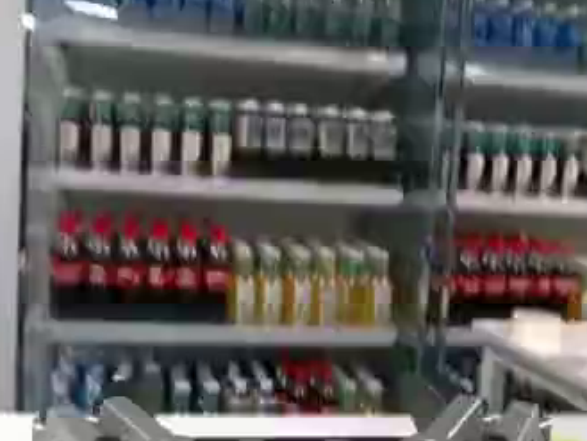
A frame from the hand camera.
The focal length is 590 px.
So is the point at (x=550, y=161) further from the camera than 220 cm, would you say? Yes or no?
no

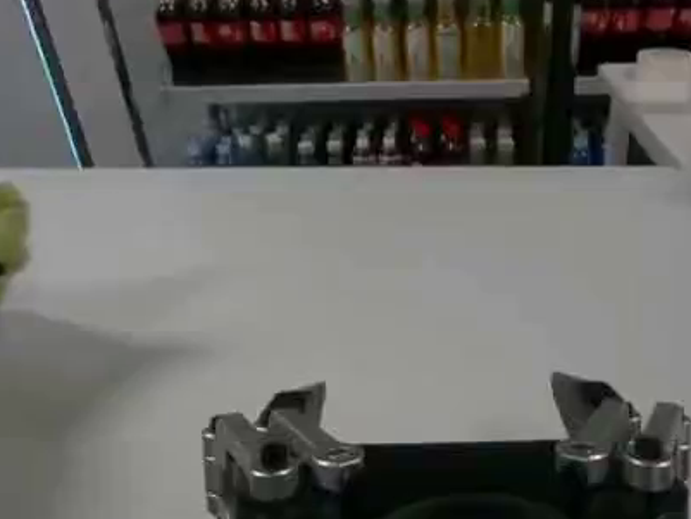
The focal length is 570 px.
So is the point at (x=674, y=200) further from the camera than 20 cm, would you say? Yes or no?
yes

